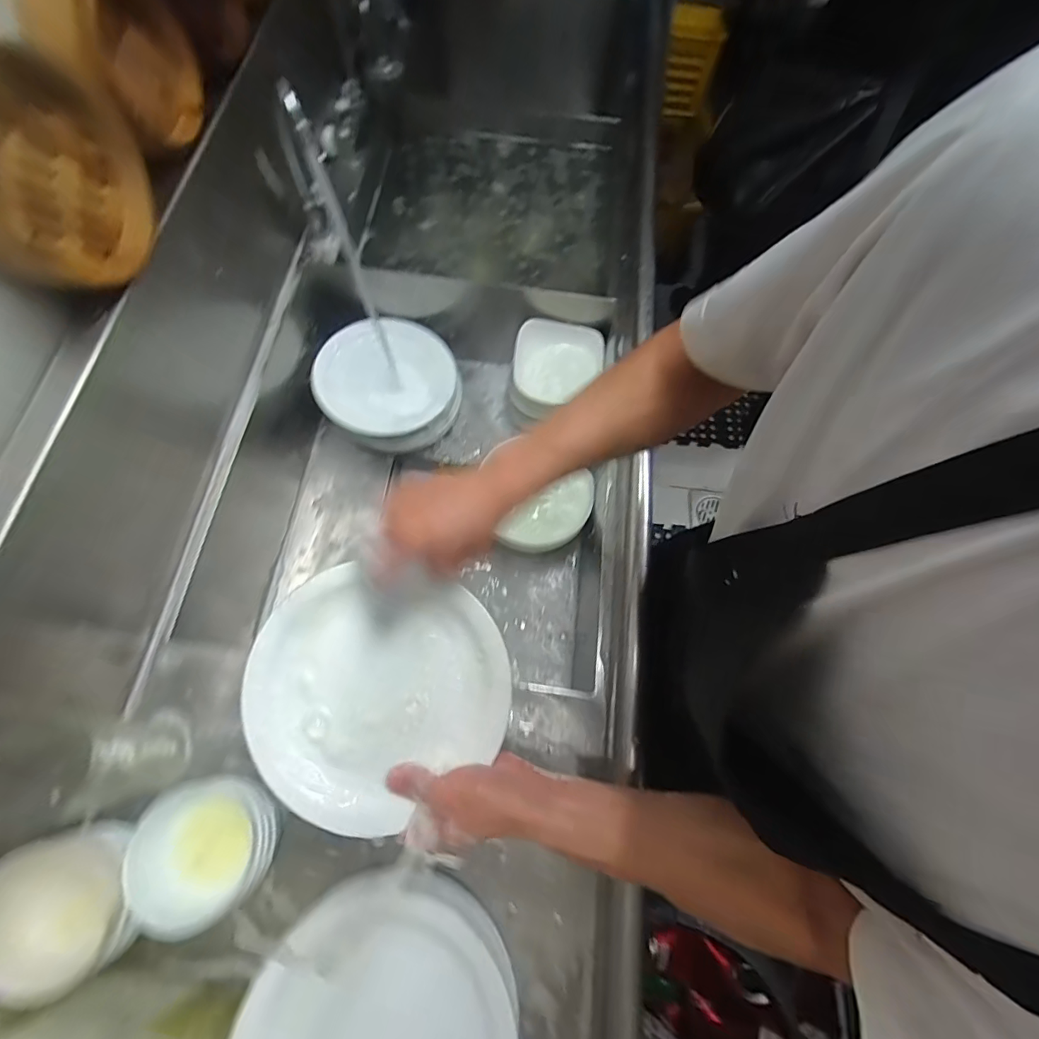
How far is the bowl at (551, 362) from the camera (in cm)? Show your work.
Opposite edges: (537, 317), (537, 419)
True span ≈ 17.5 cm
Apparent span = 419 − 317 = 102 px
Focal length ≈ 490 px
Distance from the camera = focal length × true span / apparent span = 490 × 17.5 / 102 = 84.1 cm
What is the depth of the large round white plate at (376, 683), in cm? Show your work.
Opposite edges: (352, 561), (352, 838)
True span ≈ 24.8 cm
Apparent span = 838 − 561 = 277 px
Distance from the camera = focal length × true span / apparent span = 490 × 24.8 / 277 = 43.9 cm
